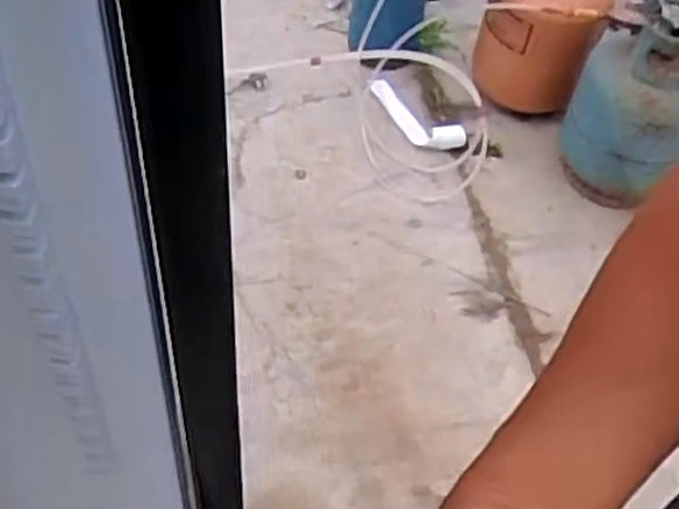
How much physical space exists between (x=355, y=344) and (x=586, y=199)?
21.90 inches

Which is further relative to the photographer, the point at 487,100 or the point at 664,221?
the point at 487,100

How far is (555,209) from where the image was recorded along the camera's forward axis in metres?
1.76

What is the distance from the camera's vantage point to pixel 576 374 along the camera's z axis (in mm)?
421

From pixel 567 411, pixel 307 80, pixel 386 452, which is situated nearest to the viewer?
pixel 567 411

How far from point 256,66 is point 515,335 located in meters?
0.86

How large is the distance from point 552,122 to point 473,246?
0.36 meters

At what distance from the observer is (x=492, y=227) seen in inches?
69.48

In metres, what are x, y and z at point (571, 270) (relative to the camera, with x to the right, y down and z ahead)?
(0.430, 0.028, 1.667)

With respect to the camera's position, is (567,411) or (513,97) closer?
(567,411)

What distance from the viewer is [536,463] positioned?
42.3 cm

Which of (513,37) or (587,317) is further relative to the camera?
(513,37)

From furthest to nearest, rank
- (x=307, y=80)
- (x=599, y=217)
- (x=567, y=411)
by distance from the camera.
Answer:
(x=307, y=80) → (x=599, y=217) → (x=567, y=411)

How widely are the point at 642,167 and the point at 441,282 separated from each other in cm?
42.3

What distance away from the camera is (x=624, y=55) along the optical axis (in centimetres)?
153.0

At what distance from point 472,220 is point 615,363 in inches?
54.36

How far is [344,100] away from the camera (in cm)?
193.1

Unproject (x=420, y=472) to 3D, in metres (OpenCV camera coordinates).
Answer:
(0.130, 0.347, 1.454)

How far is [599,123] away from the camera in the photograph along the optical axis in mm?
1587

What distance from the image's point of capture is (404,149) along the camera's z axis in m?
1.87

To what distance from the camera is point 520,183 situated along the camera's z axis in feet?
5.95

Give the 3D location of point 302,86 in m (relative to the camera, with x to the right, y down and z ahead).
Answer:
(-0.078, -0.364, 1.931)

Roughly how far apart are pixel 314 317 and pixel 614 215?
0.62 meters
